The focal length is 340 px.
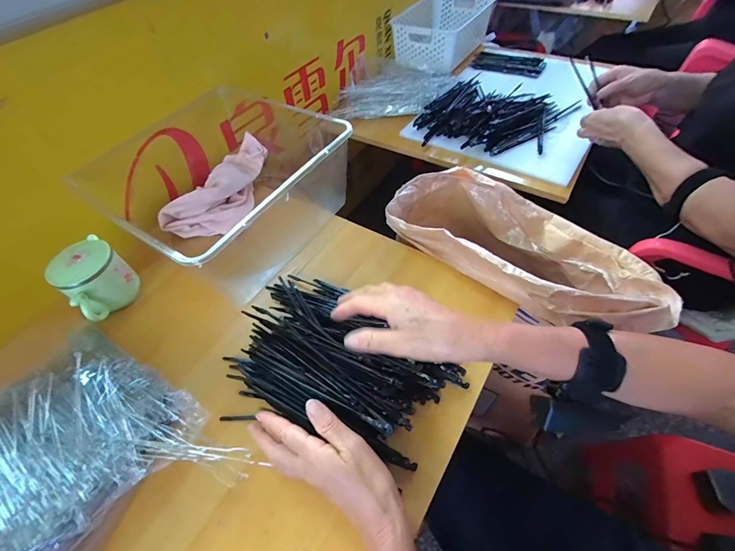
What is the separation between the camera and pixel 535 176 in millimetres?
689

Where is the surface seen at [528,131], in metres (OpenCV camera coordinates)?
(0.345, -0.308, 0.734)

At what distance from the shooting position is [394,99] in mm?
827

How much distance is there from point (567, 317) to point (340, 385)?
0.902ft

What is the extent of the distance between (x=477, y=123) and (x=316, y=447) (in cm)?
70.1

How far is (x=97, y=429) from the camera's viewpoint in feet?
1.179

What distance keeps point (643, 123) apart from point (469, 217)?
0.297m

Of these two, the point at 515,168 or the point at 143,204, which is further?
the point at 515,168

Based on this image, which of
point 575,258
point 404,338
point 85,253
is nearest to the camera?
point 404,338

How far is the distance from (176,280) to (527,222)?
57.7 centimetres

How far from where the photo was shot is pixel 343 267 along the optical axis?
0.560m

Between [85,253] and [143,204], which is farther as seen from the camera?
[143,204]

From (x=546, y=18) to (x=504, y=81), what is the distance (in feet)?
2.129

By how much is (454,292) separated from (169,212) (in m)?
0.472

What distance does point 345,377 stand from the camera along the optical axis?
0.366 metres

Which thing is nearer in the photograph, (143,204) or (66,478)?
(66,478)

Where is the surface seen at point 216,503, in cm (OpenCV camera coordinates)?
(-15.7, 23.8, 35.7)

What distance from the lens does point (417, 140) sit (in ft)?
2.534

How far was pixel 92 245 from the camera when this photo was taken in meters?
0.468

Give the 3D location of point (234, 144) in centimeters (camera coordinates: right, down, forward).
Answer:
(-26.2, -25.7, 67.0)

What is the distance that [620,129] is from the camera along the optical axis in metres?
0.557

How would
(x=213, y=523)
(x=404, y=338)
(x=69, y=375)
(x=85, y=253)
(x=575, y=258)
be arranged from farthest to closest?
(x=575, y=258) → (x=85, y=253) → (x=69, y=375) → (x=213, y=523) → (x=404, y=338)

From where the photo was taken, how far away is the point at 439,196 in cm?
67.4
